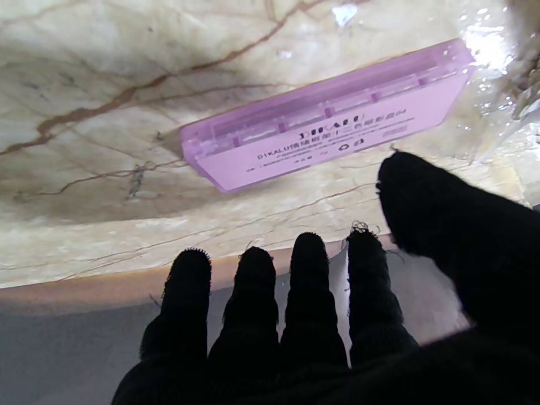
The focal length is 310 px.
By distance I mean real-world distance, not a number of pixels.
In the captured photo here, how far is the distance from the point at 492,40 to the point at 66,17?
0.490ft

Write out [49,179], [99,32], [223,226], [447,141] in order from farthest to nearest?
[223,226] → [447,141] → [49,179] → [99,32]

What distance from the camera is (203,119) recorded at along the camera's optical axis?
0.416 feet

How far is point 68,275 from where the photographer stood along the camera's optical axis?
282 mm

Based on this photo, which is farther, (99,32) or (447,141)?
(447,141)

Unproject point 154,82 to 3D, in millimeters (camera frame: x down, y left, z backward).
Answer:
(-40, 38, -104)

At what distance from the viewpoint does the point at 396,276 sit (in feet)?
1.632

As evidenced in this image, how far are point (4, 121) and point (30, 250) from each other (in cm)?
13.8

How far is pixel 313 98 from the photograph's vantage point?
125 mm

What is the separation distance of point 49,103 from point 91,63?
0.023 meters

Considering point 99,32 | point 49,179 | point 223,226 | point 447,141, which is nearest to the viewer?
point 99,32

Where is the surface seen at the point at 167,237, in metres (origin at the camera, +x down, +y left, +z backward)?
(0.027, 0.079, -0.247)

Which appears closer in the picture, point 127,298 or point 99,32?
point 99,32

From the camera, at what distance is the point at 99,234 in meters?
0.212

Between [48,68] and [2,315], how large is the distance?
0.265 meters

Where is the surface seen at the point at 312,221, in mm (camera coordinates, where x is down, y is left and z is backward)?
(20, -44, -313)

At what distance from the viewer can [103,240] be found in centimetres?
22.4

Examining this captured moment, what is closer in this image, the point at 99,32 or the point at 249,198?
the point at 99,32

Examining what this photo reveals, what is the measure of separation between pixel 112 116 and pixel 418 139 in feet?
0.556

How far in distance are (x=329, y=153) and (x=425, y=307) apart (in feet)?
1.468

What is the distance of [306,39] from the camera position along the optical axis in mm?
100

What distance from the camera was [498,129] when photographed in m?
0.204

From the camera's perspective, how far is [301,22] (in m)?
0.094
